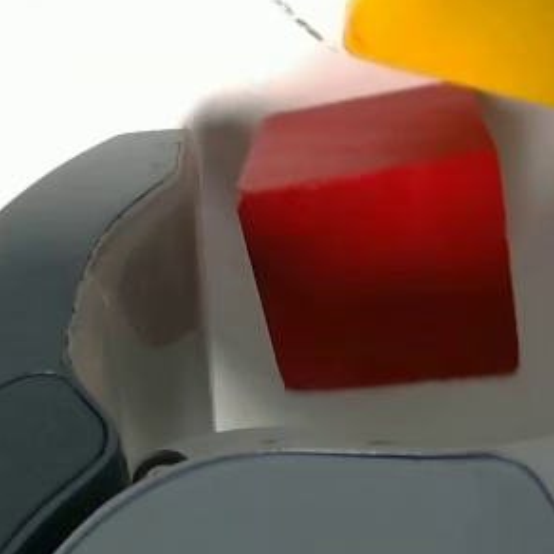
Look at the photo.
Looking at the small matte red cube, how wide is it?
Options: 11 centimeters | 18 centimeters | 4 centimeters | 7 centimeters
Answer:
4 centimeters
